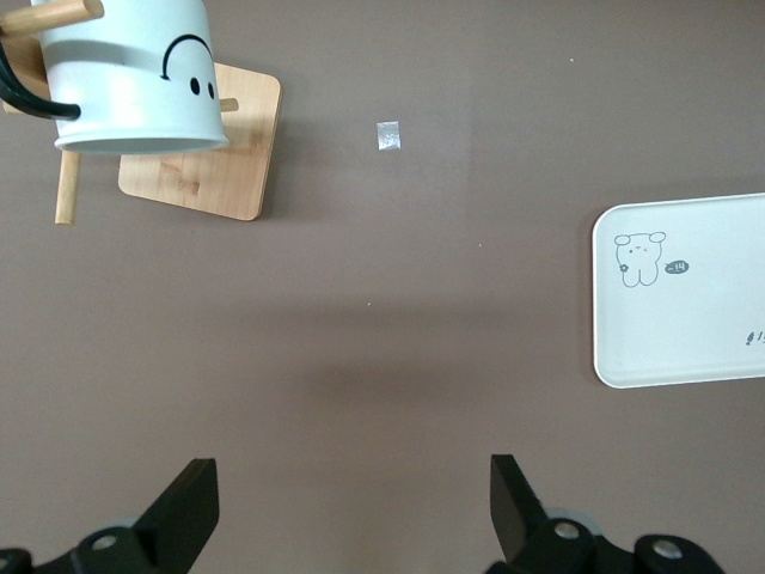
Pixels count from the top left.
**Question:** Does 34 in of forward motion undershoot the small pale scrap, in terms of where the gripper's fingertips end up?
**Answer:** No.

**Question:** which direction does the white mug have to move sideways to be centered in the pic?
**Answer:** Right.

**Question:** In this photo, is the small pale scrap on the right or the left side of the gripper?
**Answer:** Right.

